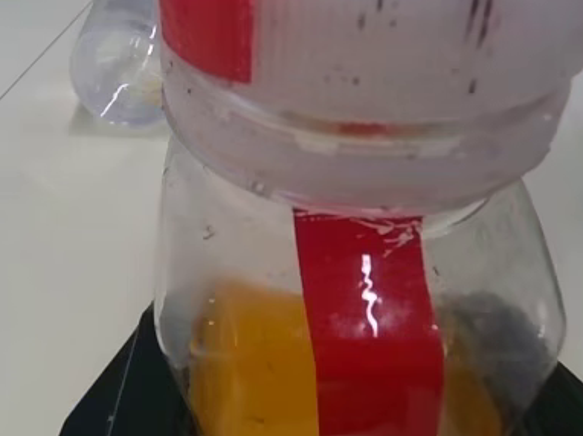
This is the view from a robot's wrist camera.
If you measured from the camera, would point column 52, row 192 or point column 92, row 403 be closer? point column 92, row 403
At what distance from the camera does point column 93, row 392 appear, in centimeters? 6.6
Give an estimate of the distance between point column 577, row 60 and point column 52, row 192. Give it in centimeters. 26.5
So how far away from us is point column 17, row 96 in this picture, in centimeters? 35.6
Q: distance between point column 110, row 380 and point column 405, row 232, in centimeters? 3.7
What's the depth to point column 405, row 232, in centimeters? 6.0
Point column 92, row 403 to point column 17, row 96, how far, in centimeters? 33.7
